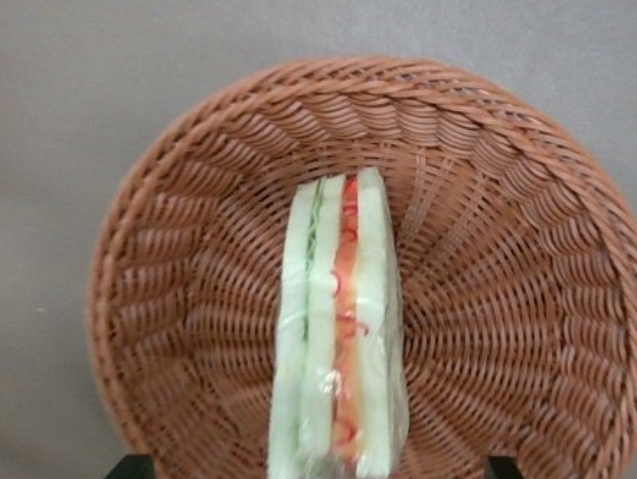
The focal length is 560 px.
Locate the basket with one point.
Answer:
(506, 322)

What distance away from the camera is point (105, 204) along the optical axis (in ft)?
1.137

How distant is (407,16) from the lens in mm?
294

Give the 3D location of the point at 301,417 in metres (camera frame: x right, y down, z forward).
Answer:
(-0.007, 0.072, 0.221)

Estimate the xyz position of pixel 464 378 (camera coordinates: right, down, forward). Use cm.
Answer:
(8.5, 8.1, 31.5)

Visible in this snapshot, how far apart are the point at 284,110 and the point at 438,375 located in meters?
0.171

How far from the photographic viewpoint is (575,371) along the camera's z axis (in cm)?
28.5

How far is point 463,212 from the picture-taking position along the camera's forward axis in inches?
11.55

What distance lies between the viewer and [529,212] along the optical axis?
28.0cm

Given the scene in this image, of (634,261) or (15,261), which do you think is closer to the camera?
(634,261)

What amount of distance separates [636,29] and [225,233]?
23.8 centimetres

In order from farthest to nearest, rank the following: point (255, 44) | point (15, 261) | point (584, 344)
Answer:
point (15, 261), point (255, 44), point (584, 344)

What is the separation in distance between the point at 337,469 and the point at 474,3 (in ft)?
0.765

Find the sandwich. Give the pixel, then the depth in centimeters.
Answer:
[336, 342], 23.0 centimeters

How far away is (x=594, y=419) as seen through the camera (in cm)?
27.4

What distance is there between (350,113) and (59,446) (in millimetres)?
306

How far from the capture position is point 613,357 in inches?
10.40

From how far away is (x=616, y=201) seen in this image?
23.9 cm

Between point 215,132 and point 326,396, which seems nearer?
point 326,396
